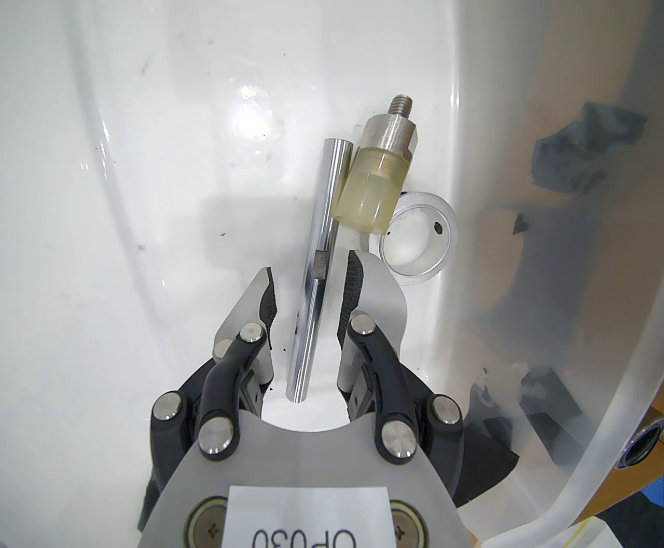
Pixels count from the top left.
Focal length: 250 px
How wide is the threaded metal stud, so I know how far to open the claw (centimetres)?
Answer: 2.5 centimetres
Figure out the length of the threaded metal stud.
(a) 6.5 centimetres
(b) 4.1 centimetres
(c) 2.6 centimetres
Answer: (a)
Find which of the threaded metal stud and the shiny steel rod lies farther from the camera.
(a) the shiny steel rod
(b) the threaded metal stud
Answer: (a)
